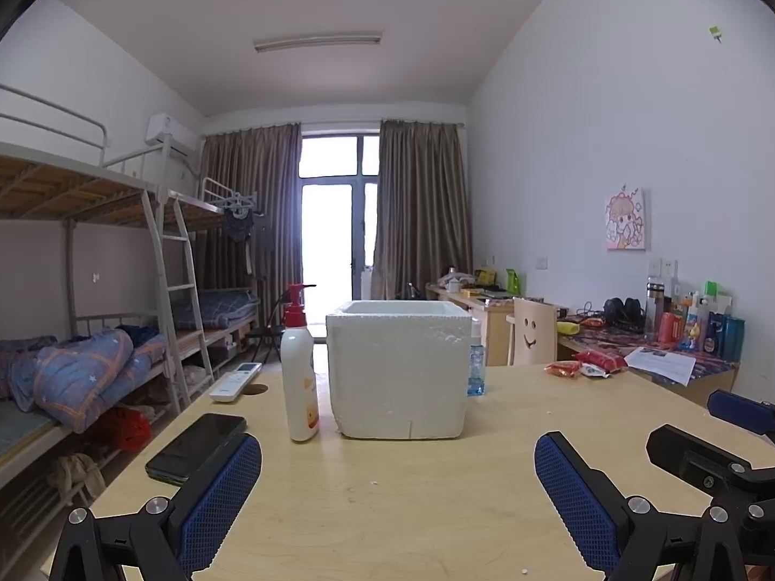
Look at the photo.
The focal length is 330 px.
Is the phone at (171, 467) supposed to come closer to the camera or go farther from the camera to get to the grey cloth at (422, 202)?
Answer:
farther
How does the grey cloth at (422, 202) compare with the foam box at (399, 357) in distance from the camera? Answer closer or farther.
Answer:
farther
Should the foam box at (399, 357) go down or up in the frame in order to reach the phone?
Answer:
down
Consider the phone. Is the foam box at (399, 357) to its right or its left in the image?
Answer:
right
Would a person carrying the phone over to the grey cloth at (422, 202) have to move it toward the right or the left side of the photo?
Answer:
right
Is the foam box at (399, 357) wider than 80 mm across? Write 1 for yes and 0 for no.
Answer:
1
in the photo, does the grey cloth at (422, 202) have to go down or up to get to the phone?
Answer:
down
